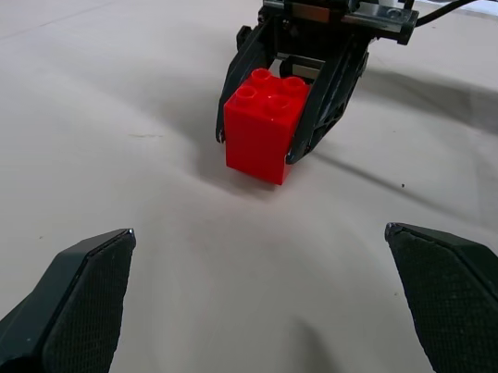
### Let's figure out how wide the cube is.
To fit around the cube, the fingers should spread 3.2 cm.

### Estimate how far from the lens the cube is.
The cube appears at a camera distance of 15.6 cm.

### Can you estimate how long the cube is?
The longest visible dimension of the cube is 4.7 cm.

